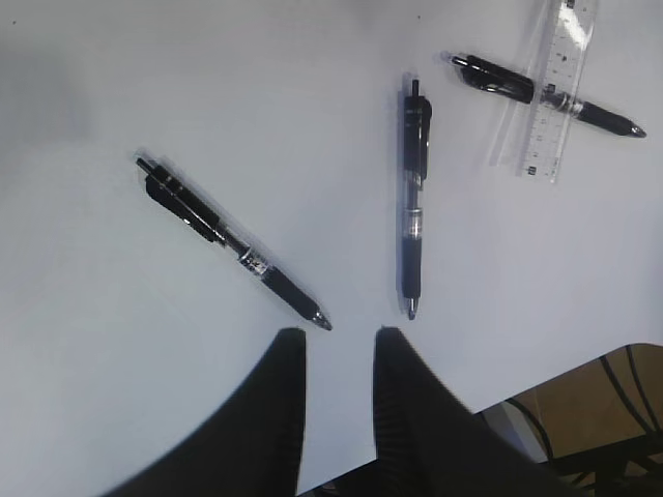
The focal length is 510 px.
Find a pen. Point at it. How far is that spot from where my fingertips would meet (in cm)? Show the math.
Where the fingertips would meet: at (341, 365), depth: about 12.0 cm
Pen: at (167, 191), depth: about 26.9 cm
Ahead = object depth - fingertip depth = 26.9 - 12.0 = 14.9 cm
Right of the fingertips: about -8.9 cm
Down from the fingertips: about -5.3 cm
Straight-line distance = sqrt(ahead^2 + right^2 + down^2) = sqrt(14.9^2 + (-8.9)^2 + (-5.3)^2) = 18.1 cm
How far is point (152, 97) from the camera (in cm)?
26.3
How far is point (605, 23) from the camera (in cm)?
31.6
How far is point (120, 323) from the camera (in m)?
0.29
